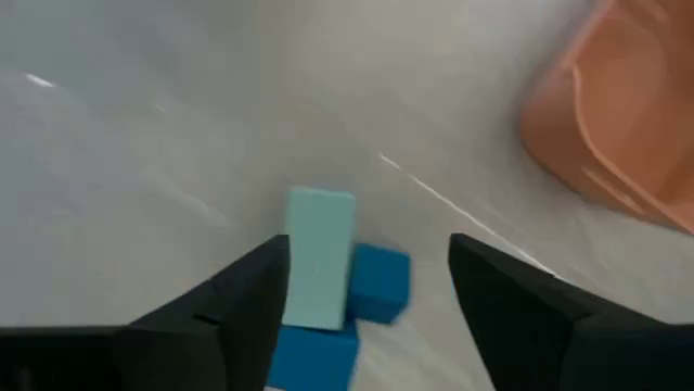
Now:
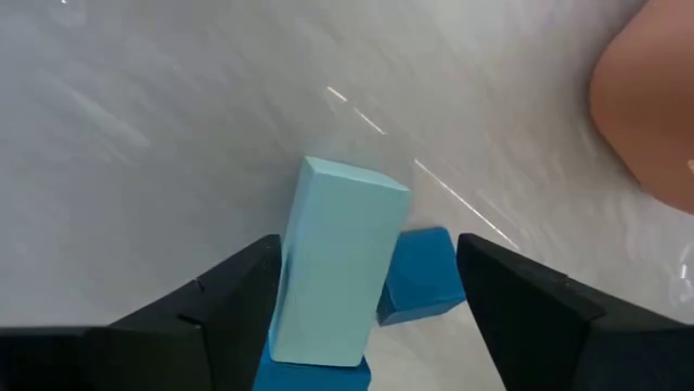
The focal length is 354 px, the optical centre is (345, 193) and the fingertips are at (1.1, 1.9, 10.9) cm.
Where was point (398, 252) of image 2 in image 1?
[358, 258]
